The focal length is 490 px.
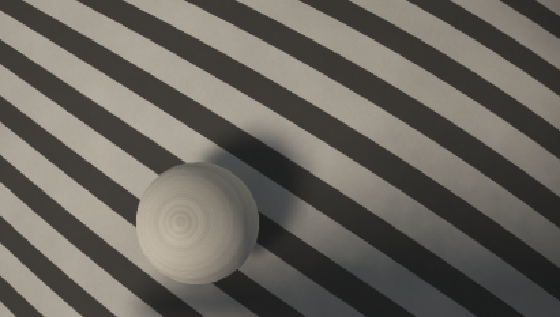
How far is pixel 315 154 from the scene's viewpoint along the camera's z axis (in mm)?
176

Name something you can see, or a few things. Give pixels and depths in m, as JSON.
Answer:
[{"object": "ball", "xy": [196, 223], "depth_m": 0.137}]

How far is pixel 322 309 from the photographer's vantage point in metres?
0.168

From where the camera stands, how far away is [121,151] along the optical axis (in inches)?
7.20

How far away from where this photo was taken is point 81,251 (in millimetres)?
179

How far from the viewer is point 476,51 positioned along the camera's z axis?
6.92 inches

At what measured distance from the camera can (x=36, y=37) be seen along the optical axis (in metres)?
0.194

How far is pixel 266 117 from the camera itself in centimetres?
18.0
